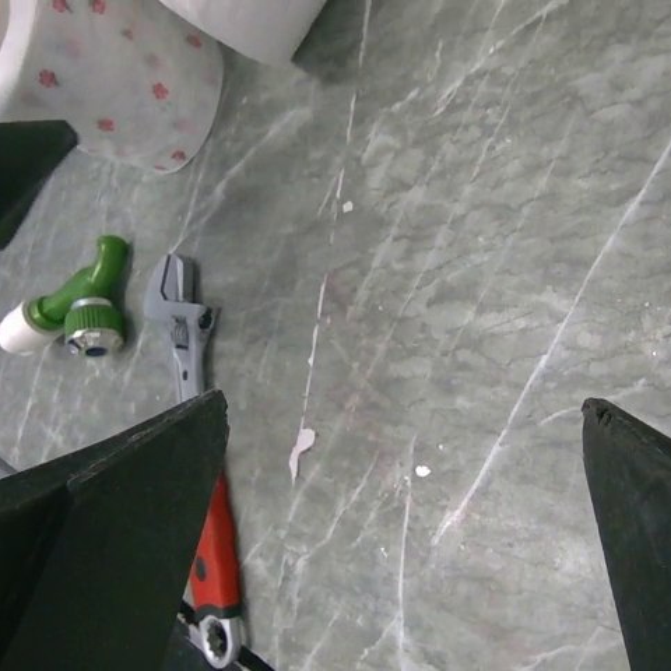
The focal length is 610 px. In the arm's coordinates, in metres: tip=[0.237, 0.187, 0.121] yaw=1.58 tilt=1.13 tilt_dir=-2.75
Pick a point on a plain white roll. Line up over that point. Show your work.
Plain white roll: pixel (266, 41)
Where the gripper would land: (587, 410)
Error right in the image ≈ -0.146 m
Error up in the image ≈ 0.189 m
Image right, in the arm's axes = (cos(yaw), sin(yaw)) = (cos(1.58), sin(1.58)) = (-0.009, 1.000)
Image up, in the arm's axes = (-sin(yaw), cos(yaw)) = (-1.000, -0.009)
Move = error right * image right + error up * image up = -0.146 * (-0.009, 1.000) + 0.189 * (-1.000, -0.009) = (-0.188, -0.148) m
Target = tip + move = (0.237, 0.187) + (-0.188, -0.148) = (0.049, 0.039) m
Length of the move = sqrt((-0.188)^2 + (-0.148)^2) = 0.239 m
Lined up before the move (within 0.02 m)? 0.239 >= 0.02, so no
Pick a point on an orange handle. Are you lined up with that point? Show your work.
Orange handle: pixel (217, 565)
Where the gripper would land: (587, 410)
Error right in the image ≈ -0.218 m
Error up in the image ≈ -0.088 m
Image right, in the arm's axes = (cos(yaw), sin(yaw)) = (cos(1.58), sin(1.58)) = (-0.009, 1.000)
Image up, in the arm's axes = (-sin(yaw), cos(yaw)) = (-1.000, -0.009)
Move = error right * image right + error up * image up = -0.218 * (-0.009, 1.000) + (-0.088) * (-1.000, -0.009) = (0.090, -0.217) m
Target = tip + move = (0.237, 0.187) + (0.090, -0.217) = (0.327, -0.030) m
Length of the move = sqrt(0.090^2 + (-0.217)^2) = 0.235 m
Lined up (within 0.02 m)? 0.235 >= 0.02, so no
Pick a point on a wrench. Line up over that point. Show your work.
Wrench: pixel (183, 318)
Where the gripper would land: (587, 410)
Error right in the image ≈ -0.258 m
Error up in the image ≈ 0.058 m
Image right, in the arm's axes = (cos(yaw), sin(yaw)) = (cos(1.58), sin(1.58)) = (-0.009, 1.000)
Image up, in the arm's axes = (-sin(yaw), cos(yaw)) = (-1.000, -0.009)
Move = error right * image right + error up * image up = -0.258 * (-0.009, 1.000) + 0.058 * (-1.000, -0.009) = (-0.056, -0.259) m
Target = tip + move = (0.237, 0.187) + (-0.056, -0.259) = (0.181, -0.072) m
Length of the move = sqrt((-0.056)^2 + (-0.259)^2) = 0.265 m
Lined up before the move (within 0.02 m)? 0.265 >= 0.02, so no
